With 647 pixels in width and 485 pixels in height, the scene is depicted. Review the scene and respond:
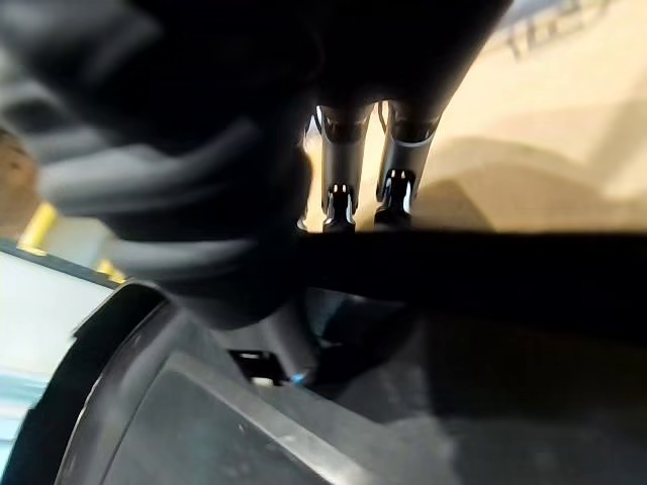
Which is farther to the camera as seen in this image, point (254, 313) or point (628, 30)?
point (628, 30)

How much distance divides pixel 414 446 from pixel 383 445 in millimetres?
29

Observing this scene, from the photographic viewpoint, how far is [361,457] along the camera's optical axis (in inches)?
3.64

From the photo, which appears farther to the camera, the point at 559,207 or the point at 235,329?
the point at 559,207

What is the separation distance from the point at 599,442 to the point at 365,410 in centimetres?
7.1

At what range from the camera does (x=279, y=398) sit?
0.10m

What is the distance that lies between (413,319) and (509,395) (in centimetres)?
6.4

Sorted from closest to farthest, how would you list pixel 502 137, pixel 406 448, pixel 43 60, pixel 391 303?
pixel 43 60 < pixel 391 303 < pixel 406 448 < pixel 502 137

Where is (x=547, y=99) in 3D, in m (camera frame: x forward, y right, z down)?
(0.155, 0.116, -0.077)

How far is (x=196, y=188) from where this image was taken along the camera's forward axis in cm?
4.5

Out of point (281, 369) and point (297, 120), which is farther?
point (281, 369)

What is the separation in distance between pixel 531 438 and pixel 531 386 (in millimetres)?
17

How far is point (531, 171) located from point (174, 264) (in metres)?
0.16

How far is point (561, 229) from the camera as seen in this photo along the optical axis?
0.410ft

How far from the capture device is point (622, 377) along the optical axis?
2.31 inches

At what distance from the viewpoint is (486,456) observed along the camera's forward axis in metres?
0.11

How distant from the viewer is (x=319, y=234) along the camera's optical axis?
0.11 meters

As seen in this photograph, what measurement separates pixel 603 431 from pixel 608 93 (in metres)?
0.14

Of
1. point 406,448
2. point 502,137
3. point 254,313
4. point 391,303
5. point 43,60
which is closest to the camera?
point 43,60

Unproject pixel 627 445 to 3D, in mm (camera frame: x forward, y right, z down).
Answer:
(63, 66, 41)

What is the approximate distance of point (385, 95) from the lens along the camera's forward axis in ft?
0.22

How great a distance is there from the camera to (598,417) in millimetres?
87

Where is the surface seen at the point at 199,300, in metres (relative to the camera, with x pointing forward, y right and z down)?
(0.062, -0.024, 0.010)
